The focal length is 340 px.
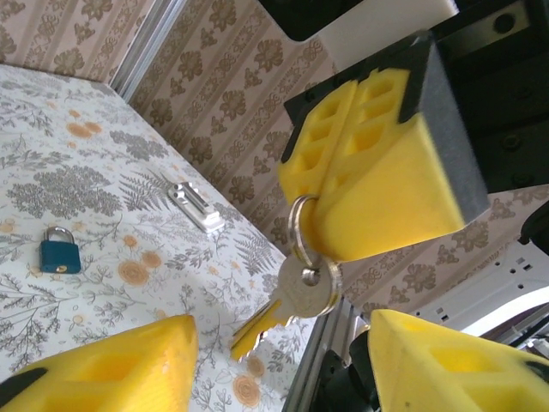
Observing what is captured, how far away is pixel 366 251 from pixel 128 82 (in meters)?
0.888

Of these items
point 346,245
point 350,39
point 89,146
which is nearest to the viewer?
point 346,245

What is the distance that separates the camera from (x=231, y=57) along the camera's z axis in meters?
0.748

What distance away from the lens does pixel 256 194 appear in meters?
0.791

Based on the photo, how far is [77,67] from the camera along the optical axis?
0.712 metres

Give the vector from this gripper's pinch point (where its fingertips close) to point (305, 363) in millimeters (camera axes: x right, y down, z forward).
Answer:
(42, 207, 418)

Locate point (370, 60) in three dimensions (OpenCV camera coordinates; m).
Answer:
(0.035, -0.055, 0.125)

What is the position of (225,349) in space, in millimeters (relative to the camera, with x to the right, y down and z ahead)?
(-68, 185, 430)

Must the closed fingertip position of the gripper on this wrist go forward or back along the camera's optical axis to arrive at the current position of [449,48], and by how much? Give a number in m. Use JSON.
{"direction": "forward", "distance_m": 0.026}

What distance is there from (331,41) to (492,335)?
0.682m

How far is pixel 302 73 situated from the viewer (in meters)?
0.707

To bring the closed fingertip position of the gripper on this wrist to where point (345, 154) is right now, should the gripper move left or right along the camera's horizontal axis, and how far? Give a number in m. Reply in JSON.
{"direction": "right", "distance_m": 0.017}

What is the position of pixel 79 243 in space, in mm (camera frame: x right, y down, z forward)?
(-241, 45, 403)

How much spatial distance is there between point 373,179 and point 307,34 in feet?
0.284

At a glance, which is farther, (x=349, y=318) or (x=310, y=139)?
(x=349, y=318)

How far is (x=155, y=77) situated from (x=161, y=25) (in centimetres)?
11.8

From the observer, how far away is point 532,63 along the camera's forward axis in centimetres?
11.1

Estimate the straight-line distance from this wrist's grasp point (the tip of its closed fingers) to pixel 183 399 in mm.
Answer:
31

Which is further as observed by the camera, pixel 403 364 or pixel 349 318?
pixel 349 318

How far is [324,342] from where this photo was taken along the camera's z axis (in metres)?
0.589

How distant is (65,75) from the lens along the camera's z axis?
703mm

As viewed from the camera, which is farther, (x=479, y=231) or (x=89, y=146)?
(x=479, y=231)

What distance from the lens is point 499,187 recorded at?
0.125 metres

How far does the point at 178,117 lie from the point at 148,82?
118mm

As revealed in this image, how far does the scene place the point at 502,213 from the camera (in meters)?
0.649

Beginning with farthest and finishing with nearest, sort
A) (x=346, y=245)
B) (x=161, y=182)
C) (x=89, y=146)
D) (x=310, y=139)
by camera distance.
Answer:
(x=161, y=182) > (x=89, y=146) > (x=310, y=139) > (x=346, y=245)

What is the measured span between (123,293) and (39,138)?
0.286m
